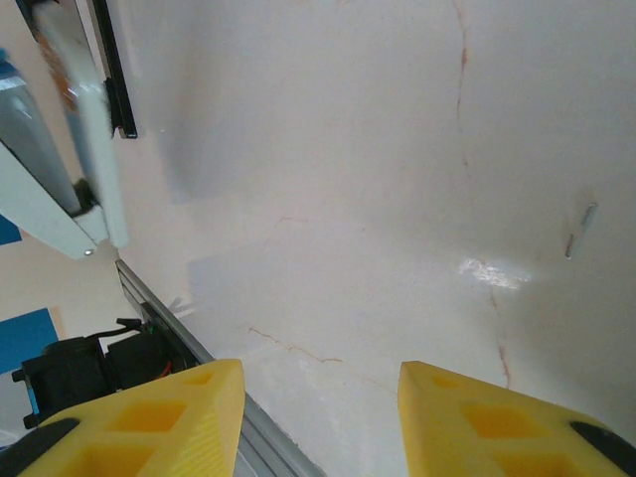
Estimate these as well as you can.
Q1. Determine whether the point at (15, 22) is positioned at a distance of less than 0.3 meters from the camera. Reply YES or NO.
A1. NO

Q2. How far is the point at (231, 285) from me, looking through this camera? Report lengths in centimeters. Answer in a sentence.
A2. Measured from the camera, the point at (231, 285) is 25.0 centimeters away.

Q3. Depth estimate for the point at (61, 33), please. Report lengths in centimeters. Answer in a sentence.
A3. Seen from the camera, the point at (61, 33) lies at a depth of 13.4 centimeters.

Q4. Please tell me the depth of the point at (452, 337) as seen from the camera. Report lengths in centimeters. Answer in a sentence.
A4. Looking through the camera, the point at (452, 337) is about 11.1 centimeters away.

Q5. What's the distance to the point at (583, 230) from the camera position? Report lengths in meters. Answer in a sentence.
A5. The distance between the lens and the point at (583, 230) is 0.076 meters.

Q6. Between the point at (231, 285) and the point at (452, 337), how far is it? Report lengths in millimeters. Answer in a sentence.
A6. The Euclidean distance from the point at (452, 337) to the point at (231, 285) measures 167 millimeters.

